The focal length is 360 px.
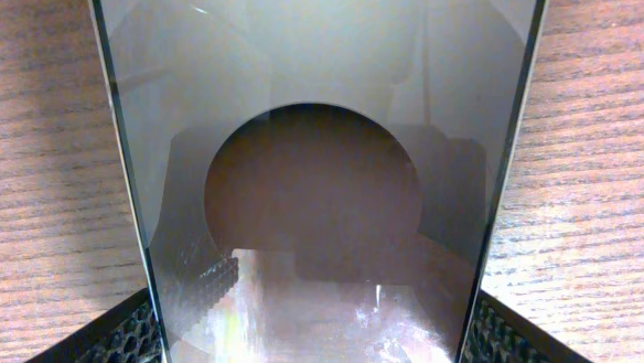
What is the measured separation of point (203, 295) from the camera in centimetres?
8.2

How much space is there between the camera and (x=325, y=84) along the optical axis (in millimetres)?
65

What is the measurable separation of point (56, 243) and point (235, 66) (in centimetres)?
6.6

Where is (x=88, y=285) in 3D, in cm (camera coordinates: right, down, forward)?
(-6.1, 2.7, 9.1)

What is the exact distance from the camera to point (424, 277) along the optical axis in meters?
0.081

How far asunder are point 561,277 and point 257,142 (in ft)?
0.284

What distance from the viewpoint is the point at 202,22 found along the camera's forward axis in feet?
0.199

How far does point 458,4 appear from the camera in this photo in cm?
6.1

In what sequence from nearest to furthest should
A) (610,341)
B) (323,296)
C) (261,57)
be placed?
1. (261,57)
2. (323,296)
3. (610,341)

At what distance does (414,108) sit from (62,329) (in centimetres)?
10.9

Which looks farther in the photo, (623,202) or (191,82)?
(623,202)

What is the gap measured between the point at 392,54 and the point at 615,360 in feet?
0.379

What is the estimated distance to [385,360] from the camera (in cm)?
9.1

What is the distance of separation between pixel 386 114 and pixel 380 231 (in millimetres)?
25

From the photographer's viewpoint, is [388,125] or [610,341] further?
[610,341]

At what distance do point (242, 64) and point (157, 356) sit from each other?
0.259ft

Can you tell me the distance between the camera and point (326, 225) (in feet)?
0.247

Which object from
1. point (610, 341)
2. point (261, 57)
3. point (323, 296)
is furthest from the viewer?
point (610, 341)

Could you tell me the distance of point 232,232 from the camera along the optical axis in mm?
76

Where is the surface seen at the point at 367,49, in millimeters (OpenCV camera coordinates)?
(8, -23, 62)

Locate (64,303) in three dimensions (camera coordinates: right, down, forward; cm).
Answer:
(-6.9, 3.3, 9.3)

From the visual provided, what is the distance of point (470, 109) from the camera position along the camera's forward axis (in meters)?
0.067

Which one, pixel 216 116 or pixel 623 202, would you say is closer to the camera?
pixel 216 116
